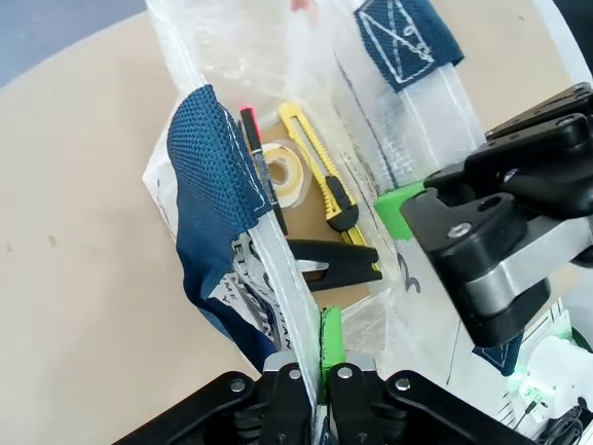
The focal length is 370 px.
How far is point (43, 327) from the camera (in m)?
0.301
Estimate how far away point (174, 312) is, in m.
0.348
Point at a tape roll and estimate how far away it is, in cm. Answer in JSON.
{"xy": [288, 169], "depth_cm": 36.6}
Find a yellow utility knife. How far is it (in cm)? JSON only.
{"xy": [342, 213], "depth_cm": 38.0}
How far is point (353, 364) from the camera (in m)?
0.117
